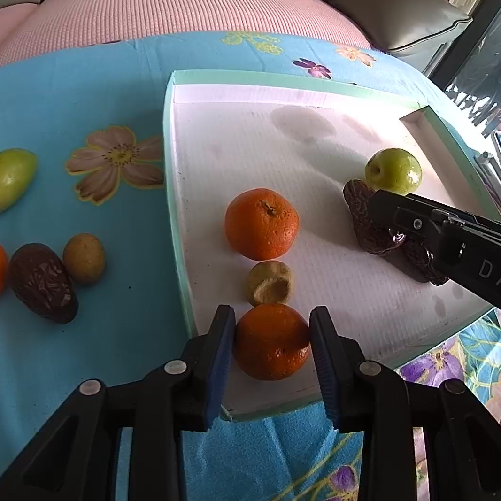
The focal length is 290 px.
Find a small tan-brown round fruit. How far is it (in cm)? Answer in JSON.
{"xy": [82, 253], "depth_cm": 12.1}
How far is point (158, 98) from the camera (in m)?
0.21
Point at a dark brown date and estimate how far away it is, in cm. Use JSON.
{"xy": [41, 282], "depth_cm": 10.1}
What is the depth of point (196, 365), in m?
0.08
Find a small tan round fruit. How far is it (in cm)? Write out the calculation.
Position in the image: (270, 278)
Edge pixels: (245, 284), (293, 280)
Size in pixels = sqrt((293 - 245)**2 + (284 - 280)**2) = 48 px
Physical size ~ 2.3 cm
Distance from the camera = focal length * physical size / size in pixels = 290 * 2.3 / 48 = 13.9 cm
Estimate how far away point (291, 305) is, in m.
0.16
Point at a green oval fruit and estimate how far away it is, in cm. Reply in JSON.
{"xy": [393, 170], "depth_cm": 18.9}
